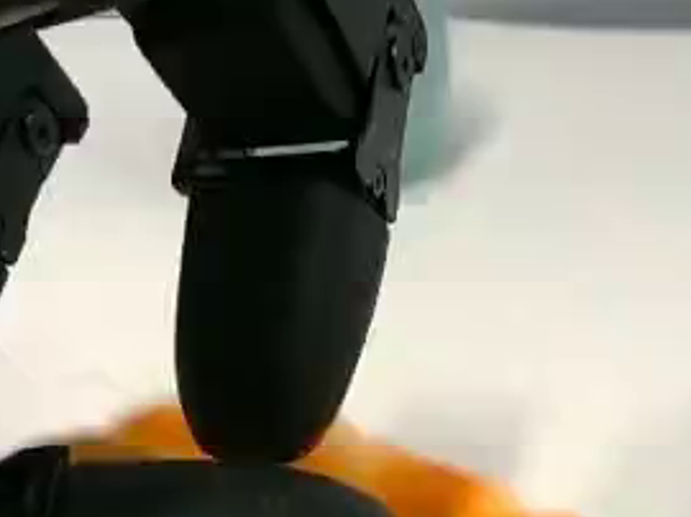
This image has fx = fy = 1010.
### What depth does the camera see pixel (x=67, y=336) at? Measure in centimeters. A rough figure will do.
25

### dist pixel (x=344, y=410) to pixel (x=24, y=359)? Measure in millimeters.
86

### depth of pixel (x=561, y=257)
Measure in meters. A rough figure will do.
0.26

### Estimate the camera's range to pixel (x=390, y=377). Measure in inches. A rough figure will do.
9

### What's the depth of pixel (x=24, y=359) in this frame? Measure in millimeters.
246

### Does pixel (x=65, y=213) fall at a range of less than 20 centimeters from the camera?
no

